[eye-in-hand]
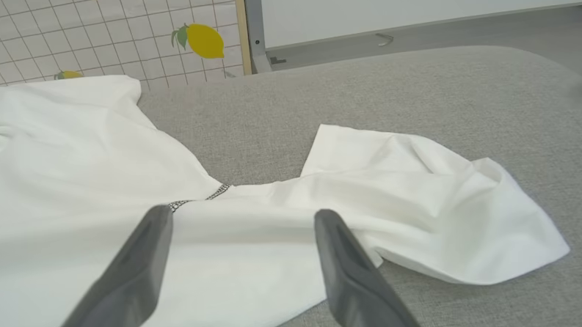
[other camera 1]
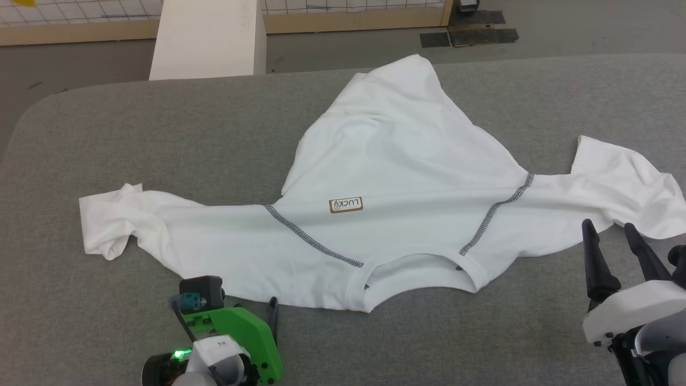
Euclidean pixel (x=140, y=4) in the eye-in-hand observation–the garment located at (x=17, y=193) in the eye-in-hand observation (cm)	64.2
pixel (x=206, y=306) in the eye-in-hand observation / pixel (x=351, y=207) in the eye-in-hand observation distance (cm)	10.6
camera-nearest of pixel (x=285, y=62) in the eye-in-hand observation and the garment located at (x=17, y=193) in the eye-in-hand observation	garment located at (x=17, y=193) in the eye-in-hand observation
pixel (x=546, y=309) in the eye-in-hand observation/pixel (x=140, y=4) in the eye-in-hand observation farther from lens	pixel (x=140, y=4) in the eye-in-hand observation
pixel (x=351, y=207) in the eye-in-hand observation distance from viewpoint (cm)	23.4
